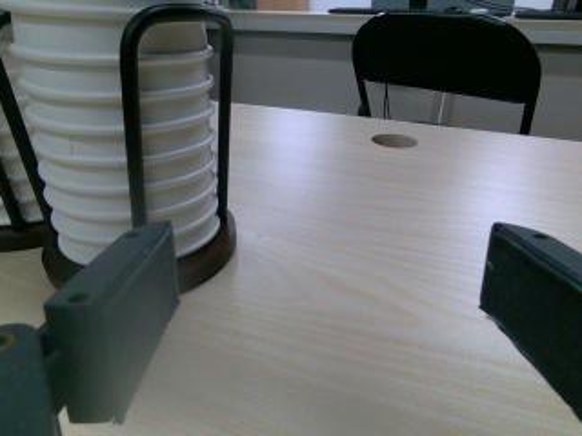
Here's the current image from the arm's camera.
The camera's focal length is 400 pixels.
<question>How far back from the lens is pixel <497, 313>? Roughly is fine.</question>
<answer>Estimated at 9 cm.</answer>
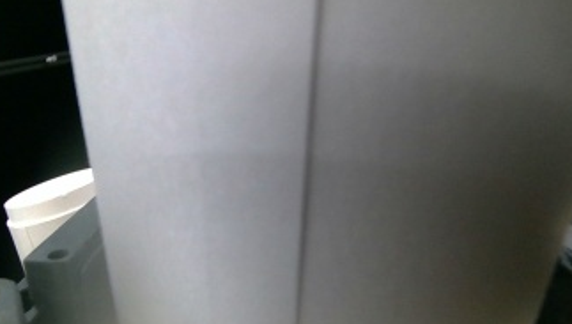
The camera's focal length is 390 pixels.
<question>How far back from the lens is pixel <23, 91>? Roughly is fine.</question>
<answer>Estimated at 117 cm.</answer>
